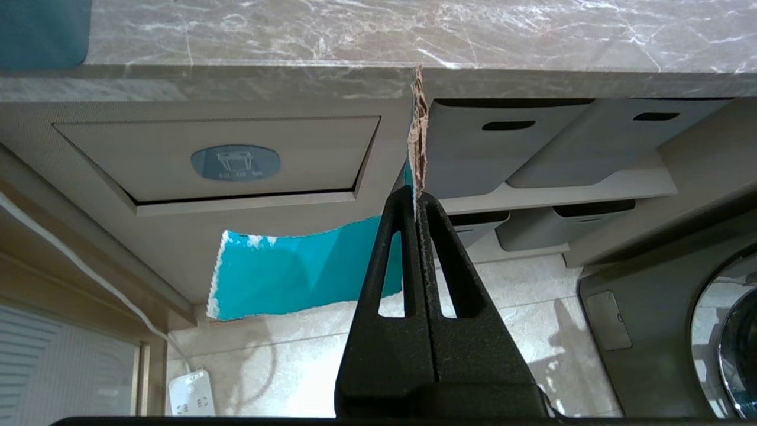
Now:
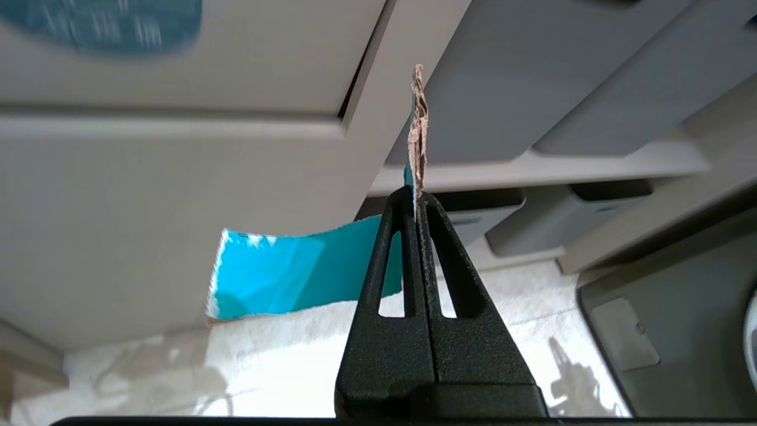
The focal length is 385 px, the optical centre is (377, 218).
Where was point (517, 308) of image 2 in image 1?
[519, 293]
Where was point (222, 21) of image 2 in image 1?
[290, 167]
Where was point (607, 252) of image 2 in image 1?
[601, 252]
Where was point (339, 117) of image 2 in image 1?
[352, 190]
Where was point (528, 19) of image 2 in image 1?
[457, 140]
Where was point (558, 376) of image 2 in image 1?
[548, 349]
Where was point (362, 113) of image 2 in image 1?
[364, 190]
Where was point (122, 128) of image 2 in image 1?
[244, 203]
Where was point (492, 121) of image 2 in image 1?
[459, 177]
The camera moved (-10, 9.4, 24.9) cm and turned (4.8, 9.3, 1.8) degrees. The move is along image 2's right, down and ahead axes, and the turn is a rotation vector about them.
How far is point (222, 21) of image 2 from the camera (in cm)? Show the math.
In image 1: (290, 167)
Lens distortion: small
Without the rotation = (290, 167) rotated by (-4.8, -9.3, -1.8) degrees = (221, 202)
Parallax in y = 202 - 21 = 181 px
Pixels from centre = 202 - 218 = -16 px
Depth = (focal length * move down - pixels from centre * move ahead) / parallax = (385 * 9.4 - (-16) * 24.9) / 181 = (3619 - (-398.4)) / 181 = 4017.4 / 181 = 22.2 cm
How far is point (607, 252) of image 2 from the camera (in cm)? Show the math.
In image 1: (601, 252)
Lens distortion: small
Without the rotation = (601, 252) rotated by (-4.8, -9.3, -1.8) degrees = (527, 275)
Parallax in x = 527 - 607 = -80 px
Pixels from centre = 527 - 377 = 150 px
Depth = (focal length * move right - pixels from centre * move ahead) / parallax = (385 * (-10) - 150 * 24.9) / (-80) = (-3850 - 3735) / (-80) = -7585 / (-80) = 94.8 cm
